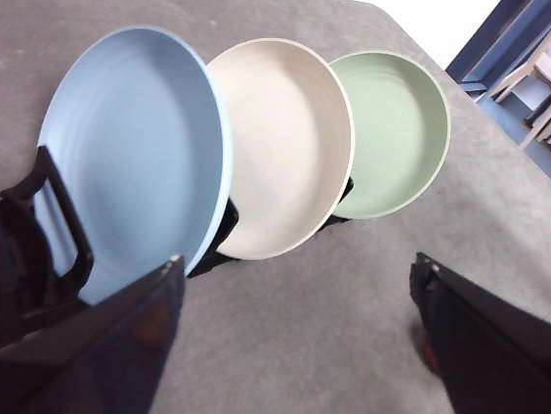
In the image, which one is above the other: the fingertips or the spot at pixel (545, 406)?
the fingertips
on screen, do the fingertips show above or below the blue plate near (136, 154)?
below
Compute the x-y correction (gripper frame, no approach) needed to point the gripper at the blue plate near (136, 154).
left 0.131 metres, down 0.034 metres
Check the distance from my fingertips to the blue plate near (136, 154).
0.264 metres
